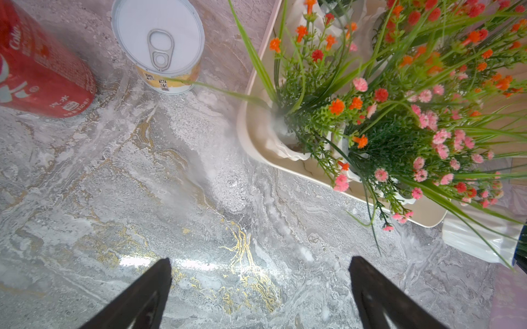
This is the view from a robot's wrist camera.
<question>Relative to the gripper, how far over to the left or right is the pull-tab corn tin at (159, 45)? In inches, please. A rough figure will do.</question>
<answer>4 in left.</answer>
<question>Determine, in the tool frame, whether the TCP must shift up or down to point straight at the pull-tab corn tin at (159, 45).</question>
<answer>Up.</answer>
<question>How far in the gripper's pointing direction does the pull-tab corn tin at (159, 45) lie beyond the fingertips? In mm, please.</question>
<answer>132 mm.</answer>
